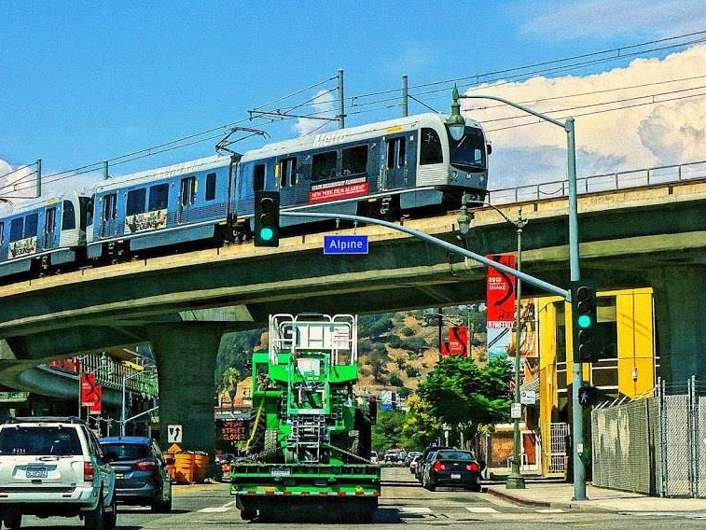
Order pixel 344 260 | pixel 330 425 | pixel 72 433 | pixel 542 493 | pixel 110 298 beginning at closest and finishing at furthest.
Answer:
pixel 72 433
pixel 330 425
pixel 542 493
pixel 344 260
pixel 110 298

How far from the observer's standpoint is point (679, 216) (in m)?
38.5

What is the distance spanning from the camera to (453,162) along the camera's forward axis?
42.5 m

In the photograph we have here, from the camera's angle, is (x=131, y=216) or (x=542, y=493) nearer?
(x=542, y=493)

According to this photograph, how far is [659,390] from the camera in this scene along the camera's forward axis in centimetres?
3049

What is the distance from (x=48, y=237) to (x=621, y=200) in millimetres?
28472

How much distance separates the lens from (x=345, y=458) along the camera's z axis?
24.2 meters

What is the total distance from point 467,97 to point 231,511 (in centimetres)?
1093

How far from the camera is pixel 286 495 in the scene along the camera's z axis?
2327 centimetres

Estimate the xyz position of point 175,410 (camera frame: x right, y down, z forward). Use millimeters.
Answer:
(-7800, 6383, 58358)

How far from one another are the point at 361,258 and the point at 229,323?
1466 centimetres

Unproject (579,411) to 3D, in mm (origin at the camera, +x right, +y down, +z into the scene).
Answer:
(5194, 3345, 30366)

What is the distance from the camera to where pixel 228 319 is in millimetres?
57603

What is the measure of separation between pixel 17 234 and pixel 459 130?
25.8 metres

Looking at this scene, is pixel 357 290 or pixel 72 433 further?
pixel 357 290

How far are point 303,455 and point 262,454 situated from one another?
37.5 inches

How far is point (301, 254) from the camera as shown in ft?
154

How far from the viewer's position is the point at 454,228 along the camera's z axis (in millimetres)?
41588

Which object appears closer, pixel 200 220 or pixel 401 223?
pixel 401 223

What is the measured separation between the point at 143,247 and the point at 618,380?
2284 centimetres

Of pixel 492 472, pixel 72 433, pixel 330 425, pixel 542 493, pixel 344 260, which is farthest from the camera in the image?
pixel 492 472

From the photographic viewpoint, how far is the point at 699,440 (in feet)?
97.7

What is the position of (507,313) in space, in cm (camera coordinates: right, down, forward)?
(511, 162, 4374)
